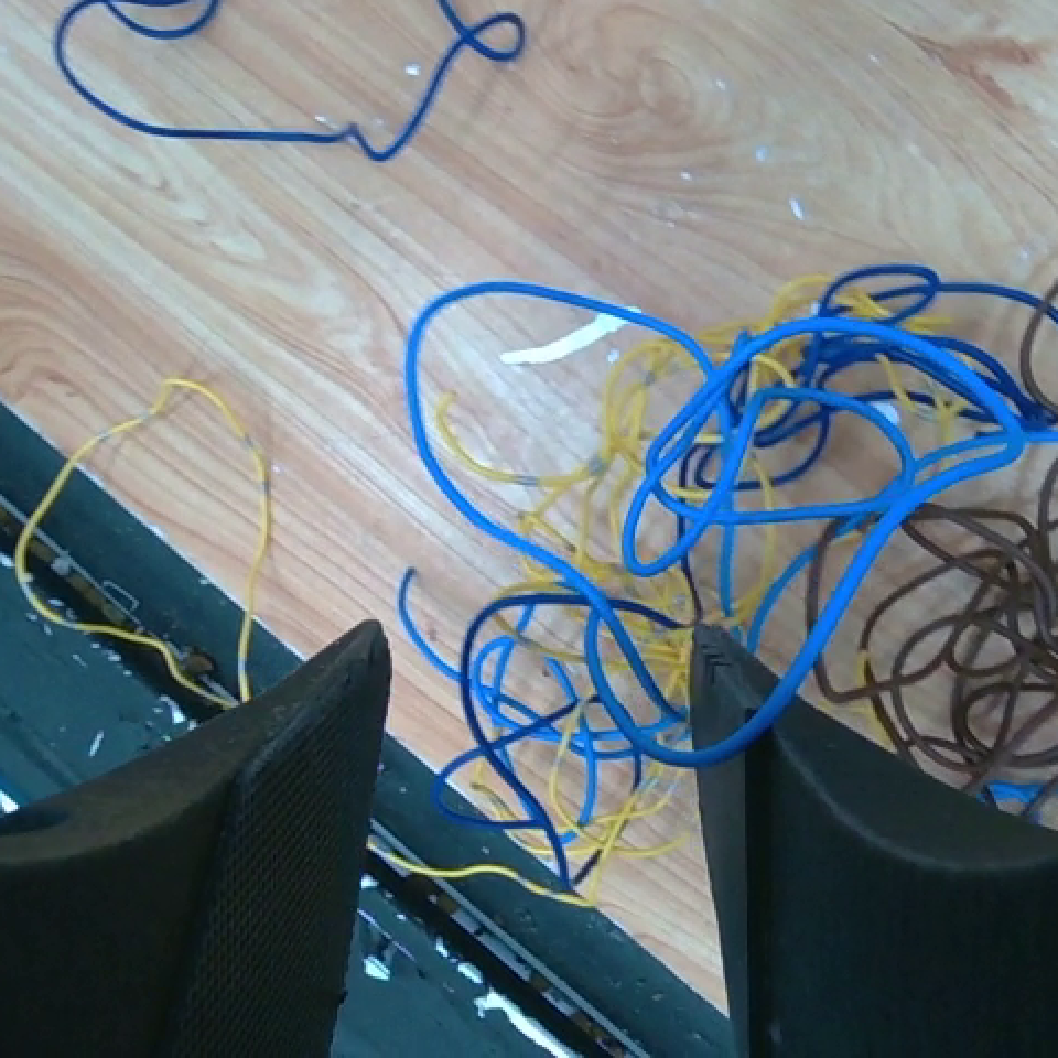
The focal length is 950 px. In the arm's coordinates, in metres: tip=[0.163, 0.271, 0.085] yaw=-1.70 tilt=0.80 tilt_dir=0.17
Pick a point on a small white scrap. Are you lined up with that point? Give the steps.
Small white scrap: pixel (605, 325)
Spot straight below the gripper: (644, 577)
Error right in the picture ≈ -0.010 m
Error up in the picture ≈ 0.057 m
Picture right, in the arm's axes = (cos(yaw), sin(yaw)) = (cos(-1.70), sin(-1.70)) = (-0.129, -0.992)
Picture up, in the arm's axes = (-sin(yaw), cos(yaw)) = (0.992, -0.129)
Move = error right * picture right + error up * picture up = -0.010 * (-0.129, -0.992) + 0.057 * (0.992, -0.129) = (0.058, 0.003) m
New position = tip + move = (0.163, 0.271) + (0.058, 0.003) = (0.221, 0.274) m
Distance to move = sqrt(0.058^2 + 0.003^2) = 0.058 m
Lined up (within 0.02 m)? 0.058 >= 0.02, so no
